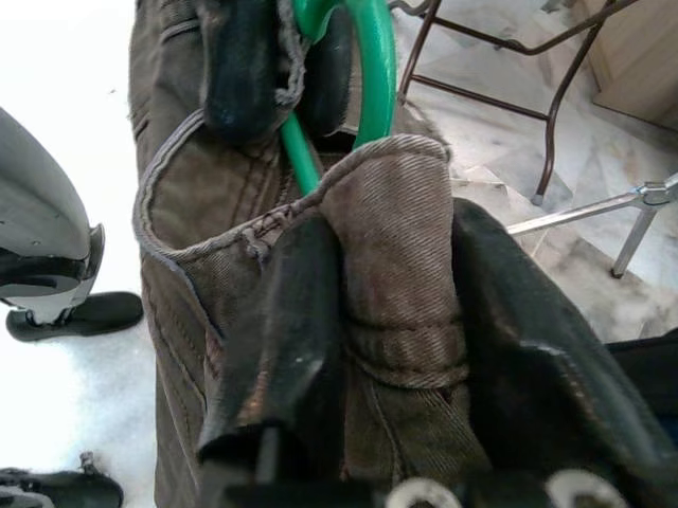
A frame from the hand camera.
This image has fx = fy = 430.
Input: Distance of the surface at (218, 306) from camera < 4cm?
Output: No
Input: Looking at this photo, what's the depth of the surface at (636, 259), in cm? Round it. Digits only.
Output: 114
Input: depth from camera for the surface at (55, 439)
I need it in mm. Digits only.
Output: 613
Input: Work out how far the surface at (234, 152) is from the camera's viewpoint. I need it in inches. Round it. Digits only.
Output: 5
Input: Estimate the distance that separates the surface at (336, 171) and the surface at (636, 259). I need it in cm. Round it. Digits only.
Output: 132
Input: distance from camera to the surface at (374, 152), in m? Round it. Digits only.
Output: 0.07
